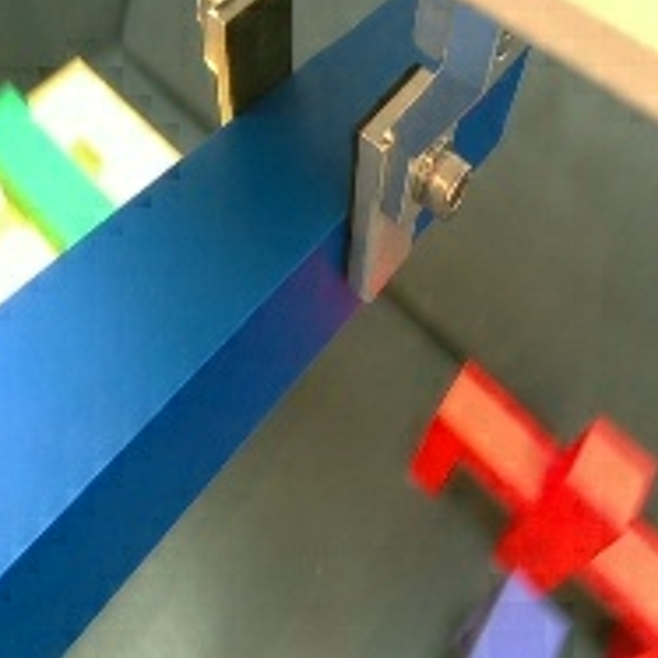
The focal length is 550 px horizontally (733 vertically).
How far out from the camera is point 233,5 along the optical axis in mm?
124

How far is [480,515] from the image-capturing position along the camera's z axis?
35.9cm

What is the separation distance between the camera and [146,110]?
0.47 m

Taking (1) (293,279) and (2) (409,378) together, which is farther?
(2) (409,378)

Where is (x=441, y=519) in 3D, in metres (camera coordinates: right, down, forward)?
(0.070, 0.090, 0.355)

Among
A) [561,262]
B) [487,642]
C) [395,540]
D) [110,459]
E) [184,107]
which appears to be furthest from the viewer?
[184,107]

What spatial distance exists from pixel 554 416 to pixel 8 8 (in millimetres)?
470

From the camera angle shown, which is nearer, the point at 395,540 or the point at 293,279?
the point at 293,279

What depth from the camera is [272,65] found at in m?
0.14

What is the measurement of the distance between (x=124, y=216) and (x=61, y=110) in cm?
33.0

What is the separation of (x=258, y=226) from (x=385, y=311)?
305 mm

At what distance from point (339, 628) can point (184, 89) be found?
1.157 feet

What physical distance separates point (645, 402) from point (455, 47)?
313mm

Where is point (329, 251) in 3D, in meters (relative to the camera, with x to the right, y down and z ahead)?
(0.000, -0.013, 0.121)

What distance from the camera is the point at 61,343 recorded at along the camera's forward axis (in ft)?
0.32

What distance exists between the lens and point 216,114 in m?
0.46

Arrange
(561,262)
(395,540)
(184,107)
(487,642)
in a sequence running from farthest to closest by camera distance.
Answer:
(184,107) > (561,262) > (395,540) > (487,642)

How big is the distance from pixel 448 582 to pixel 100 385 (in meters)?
0.29

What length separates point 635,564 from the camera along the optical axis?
0.29 metres

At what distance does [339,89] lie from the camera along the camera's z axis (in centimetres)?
14.2

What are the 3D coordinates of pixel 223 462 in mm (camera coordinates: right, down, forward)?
(-24, 22, 122)

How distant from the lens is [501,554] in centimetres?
34.2

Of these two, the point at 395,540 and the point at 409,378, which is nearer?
the point at 395,540
